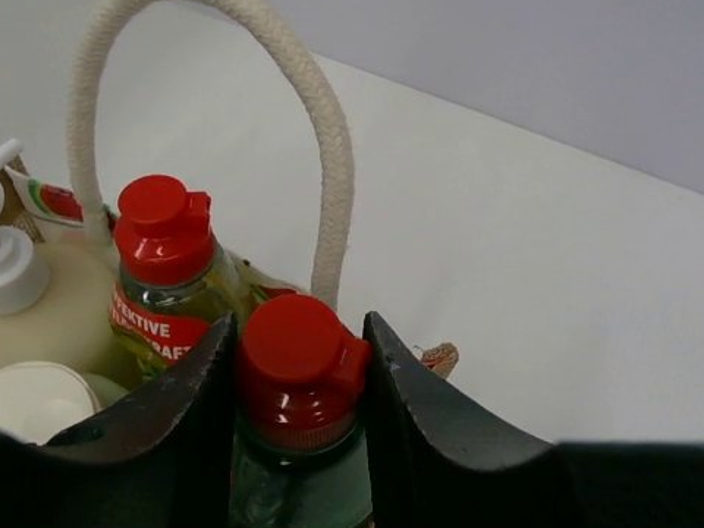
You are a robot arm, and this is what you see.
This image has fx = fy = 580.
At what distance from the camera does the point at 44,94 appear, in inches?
Looks like 20 inches.

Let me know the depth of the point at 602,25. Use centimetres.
Roughly 43 centimetres from the viewpoint.

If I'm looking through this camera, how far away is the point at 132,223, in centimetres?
Close to 16 centimetres.

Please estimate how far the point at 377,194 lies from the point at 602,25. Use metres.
Looks like 0.21 metres.

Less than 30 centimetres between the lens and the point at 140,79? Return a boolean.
False

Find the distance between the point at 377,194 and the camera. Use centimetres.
Looks like 46 centimetres.

